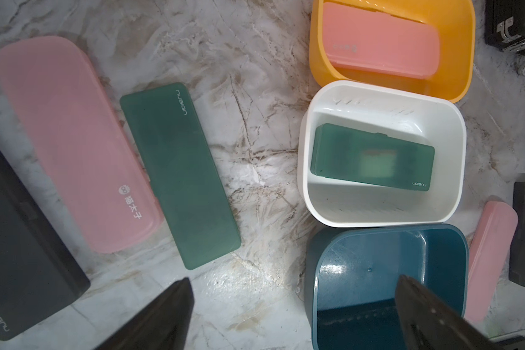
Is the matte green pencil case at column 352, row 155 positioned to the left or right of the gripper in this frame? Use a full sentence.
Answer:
With the gripper as reference, the matte green pencil case at column 352, row 155 sits to the right.
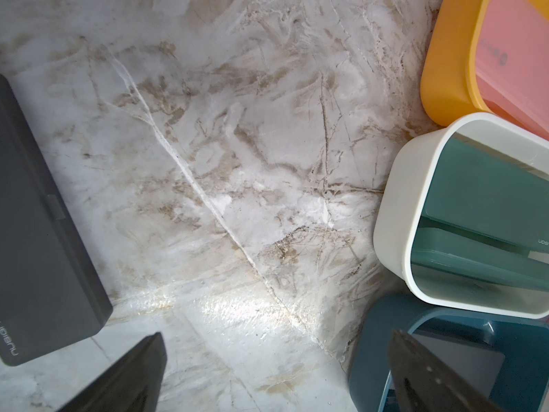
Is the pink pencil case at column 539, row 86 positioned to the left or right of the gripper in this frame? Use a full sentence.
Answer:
With the gripper as reference, the pink pencil case at column 539, row 86 sits to the right.
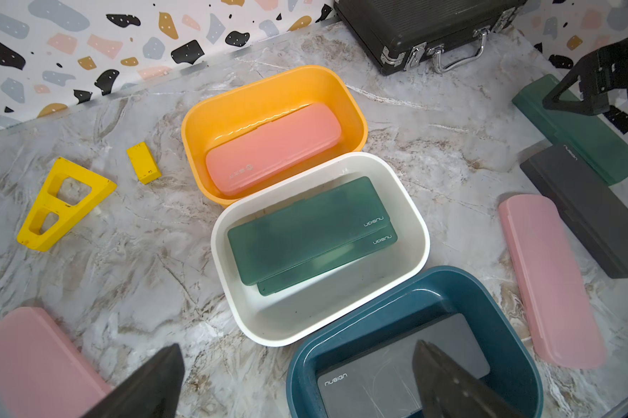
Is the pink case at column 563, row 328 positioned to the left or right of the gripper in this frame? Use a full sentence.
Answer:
With the gripper as reference, the pink case at column 563, row 328 sits to the right.
